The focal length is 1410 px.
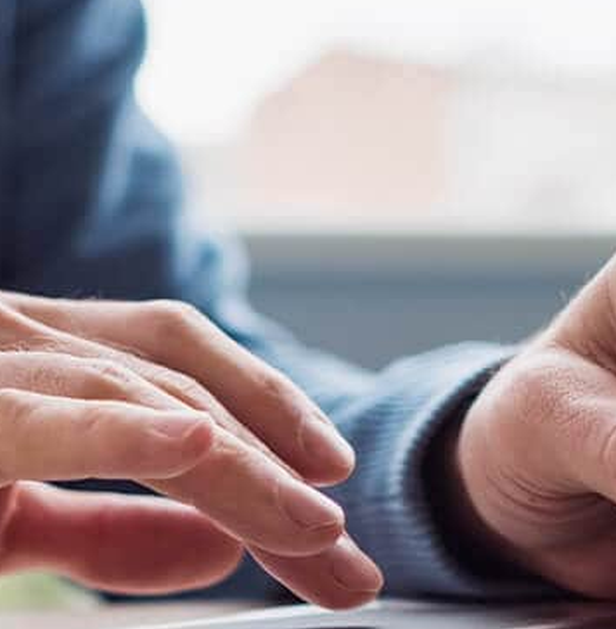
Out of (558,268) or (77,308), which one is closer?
(77,308)

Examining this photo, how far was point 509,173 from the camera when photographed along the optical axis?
139cm

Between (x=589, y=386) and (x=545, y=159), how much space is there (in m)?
0.95

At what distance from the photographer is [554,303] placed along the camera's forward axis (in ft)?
3.98

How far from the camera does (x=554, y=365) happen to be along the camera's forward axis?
1.66ft

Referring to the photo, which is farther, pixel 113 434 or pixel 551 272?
pixel 551 272

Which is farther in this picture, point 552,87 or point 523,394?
point 552,87

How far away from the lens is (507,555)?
1.85 feet

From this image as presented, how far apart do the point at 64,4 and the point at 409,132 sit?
526 millimetres

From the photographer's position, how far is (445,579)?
54 cm

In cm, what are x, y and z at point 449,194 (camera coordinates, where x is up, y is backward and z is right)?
(11, -136, 13)

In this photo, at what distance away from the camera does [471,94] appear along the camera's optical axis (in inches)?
55.7

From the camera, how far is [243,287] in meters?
1.23

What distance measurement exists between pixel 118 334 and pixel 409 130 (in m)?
0.95

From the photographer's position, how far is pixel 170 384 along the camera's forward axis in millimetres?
457

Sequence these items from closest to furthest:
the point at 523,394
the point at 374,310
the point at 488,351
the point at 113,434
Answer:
the point at 113,434
the point at 523,394
the point at 488,351
the point at 374,310

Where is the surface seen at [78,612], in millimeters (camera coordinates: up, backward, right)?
(-117, -543, -90)

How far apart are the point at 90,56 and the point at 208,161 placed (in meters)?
0.47

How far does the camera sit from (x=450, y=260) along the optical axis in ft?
4.07

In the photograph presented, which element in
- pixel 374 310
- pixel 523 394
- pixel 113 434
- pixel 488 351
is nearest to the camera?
pixel 113 434

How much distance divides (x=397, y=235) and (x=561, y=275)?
0.15 metres

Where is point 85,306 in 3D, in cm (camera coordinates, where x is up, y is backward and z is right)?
(0, -51, -8)

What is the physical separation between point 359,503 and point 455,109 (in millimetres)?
871
